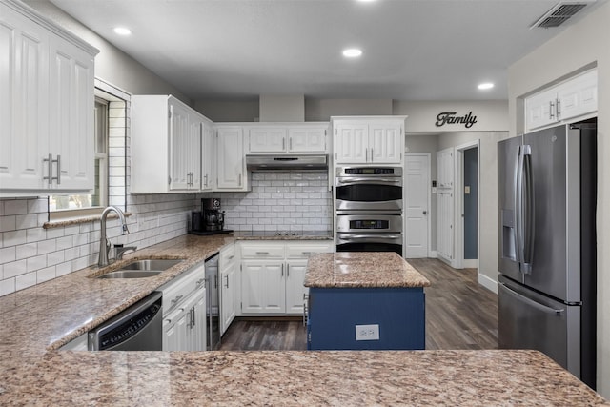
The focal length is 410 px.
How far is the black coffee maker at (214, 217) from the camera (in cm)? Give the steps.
Edges: (212, 197), (212, 231)
True size ≈ 39.3 cm
Size in pixels = 231 - 197 = 34 px
Depth = focal length * true size / size in pixels = 410 * 39.3 / 34 = 473.9 cm
